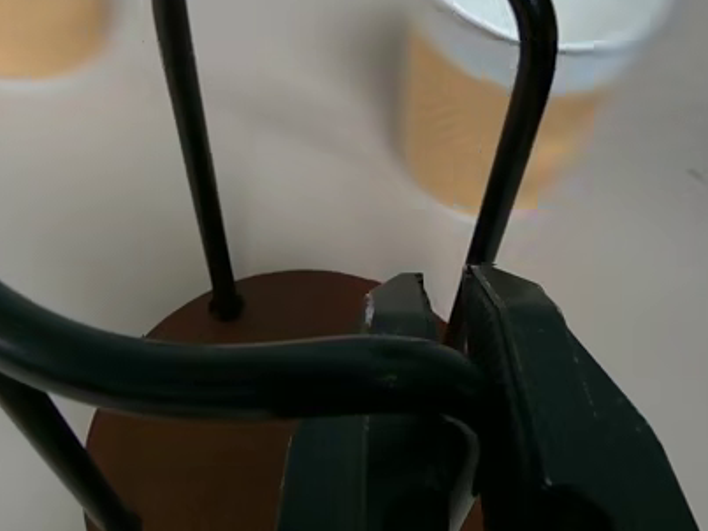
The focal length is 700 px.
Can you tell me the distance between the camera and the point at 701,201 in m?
0.261

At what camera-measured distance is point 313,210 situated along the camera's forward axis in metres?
0.246

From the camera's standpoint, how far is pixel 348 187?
9.96 inches

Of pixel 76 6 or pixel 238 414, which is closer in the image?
pixel 238 414

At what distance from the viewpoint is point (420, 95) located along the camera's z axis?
0.219 metres

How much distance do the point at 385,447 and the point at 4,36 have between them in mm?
237

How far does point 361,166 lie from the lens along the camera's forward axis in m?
0.259

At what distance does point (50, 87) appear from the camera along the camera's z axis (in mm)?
266

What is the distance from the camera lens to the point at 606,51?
0.181 m

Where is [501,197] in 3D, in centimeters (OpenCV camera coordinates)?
(2.8, -1.3, 13.1)

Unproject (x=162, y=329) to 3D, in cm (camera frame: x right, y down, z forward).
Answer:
(-5.1, 1.7, 18.6)

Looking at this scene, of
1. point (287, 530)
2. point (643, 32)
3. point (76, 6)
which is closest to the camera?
point (287, 530)

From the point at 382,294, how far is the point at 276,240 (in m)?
0.149

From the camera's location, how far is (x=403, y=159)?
262mm

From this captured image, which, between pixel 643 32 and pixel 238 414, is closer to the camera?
pixel 238 414

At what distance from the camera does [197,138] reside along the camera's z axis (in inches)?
5.50

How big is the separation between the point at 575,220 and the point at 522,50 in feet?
0.524

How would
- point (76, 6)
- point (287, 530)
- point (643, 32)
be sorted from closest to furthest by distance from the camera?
point (287, 530) → point (643, 32) → point (76, 6)

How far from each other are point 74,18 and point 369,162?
0.120m

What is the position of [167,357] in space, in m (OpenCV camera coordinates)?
(-0.016, 0.008, 0.060)

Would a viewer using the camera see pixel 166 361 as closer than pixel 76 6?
Yes

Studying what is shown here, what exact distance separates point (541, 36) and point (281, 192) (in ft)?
0.523
